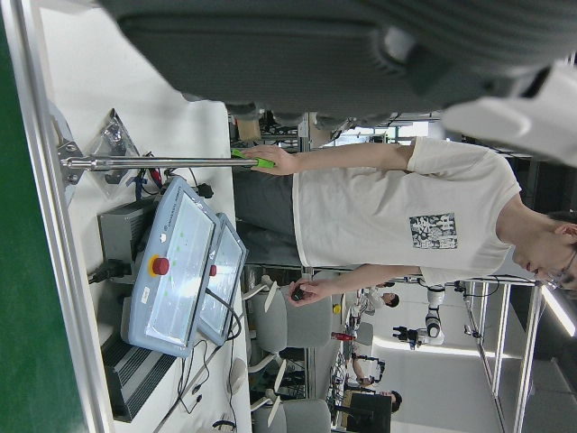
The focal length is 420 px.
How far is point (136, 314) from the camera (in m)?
0.661
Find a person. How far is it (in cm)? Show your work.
Location: (361, 207)
Endpoints: (402, 145), (408, 274)
Span in pixels = √((408 - 402)² + (274 - 145)²) = 129 px
Real span ≈ 38.0 cm
Distance from the camera = focal length · real span / span in pixels = 420 · 38.0 / 129 = 123.7 cm
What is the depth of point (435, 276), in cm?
117.3
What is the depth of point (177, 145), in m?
0.933
